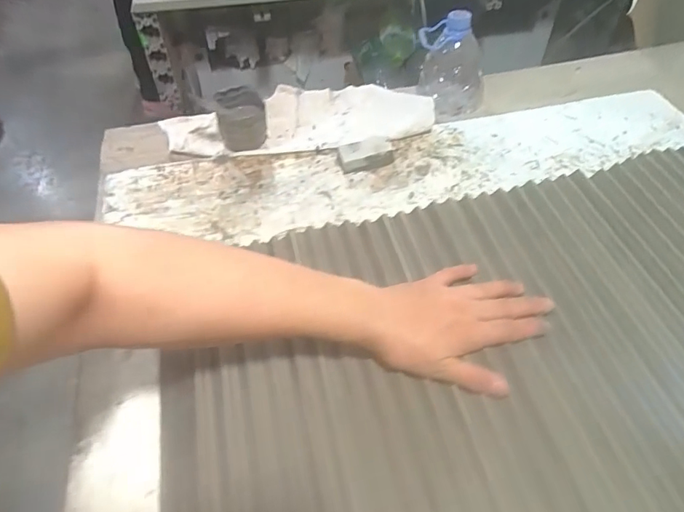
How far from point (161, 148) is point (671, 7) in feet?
4.34

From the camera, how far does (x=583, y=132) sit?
0.69 m

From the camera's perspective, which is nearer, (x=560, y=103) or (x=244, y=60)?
(x=560, y=103)

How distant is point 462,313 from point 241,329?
18.2 cm

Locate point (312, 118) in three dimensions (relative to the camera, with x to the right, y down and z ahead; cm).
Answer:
(-4.4, -20.5, 72.0)

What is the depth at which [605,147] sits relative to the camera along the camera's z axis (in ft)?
2.18

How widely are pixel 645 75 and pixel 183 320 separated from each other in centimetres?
85.3

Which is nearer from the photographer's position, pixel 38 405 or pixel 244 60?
pixel 38 405

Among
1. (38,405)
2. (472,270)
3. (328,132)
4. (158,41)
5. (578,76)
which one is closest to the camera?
(472,270)

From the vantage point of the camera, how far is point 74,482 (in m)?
0.39

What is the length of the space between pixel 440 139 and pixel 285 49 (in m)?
1.04

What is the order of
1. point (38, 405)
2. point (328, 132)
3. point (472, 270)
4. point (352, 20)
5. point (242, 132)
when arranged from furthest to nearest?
point (352, 20) → point (38, 405) → point (328, 132) → point (242, 132) → point (472, 270)

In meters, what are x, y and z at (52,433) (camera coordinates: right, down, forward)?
(-0.808, 0.497, 1.343)

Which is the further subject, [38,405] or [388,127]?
[38,405]

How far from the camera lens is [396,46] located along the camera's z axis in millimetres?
1382

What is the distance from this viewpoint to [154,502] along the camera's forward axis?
379 mm

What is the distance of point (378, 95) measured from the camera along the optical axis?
2.392ft

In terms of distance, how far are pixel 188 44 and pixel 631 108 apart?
1.20 metres

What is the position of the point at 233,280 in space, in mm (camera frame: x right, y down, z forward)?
(-69, 15, 305)

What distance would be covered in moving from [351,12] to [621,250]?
1.28 metres

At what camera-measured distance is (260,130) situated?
24.81 inches

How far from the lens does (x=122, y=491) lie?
15.01 inches

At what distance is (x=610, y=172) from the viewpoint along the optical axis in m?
0.56
